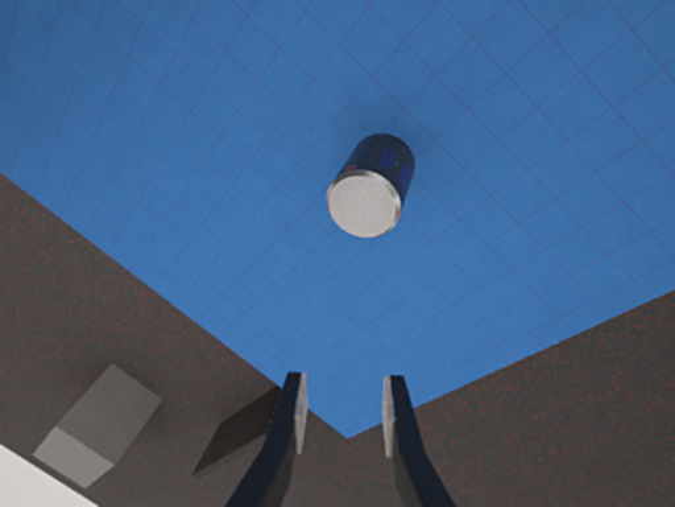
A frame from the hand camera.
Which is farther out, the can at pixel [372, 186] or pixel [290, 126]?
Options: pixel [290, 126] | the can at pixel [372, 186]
pixel [290, 126]
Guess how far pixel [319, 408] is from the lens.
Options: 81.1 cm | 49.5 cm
81.1 cm
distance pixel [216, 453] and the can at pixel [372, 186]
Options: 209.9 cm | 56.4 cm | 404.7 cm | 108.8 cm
209.9 cm
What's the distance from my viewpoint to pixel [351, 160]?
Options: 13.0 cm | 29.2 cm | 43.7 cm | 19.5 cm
43.7 cm
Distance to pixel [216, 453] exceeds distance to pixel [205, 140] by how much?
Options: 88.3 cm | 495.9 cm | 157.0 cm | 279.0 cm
157.0 cm
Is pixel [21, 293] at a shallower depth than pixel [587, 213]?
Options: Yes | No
No
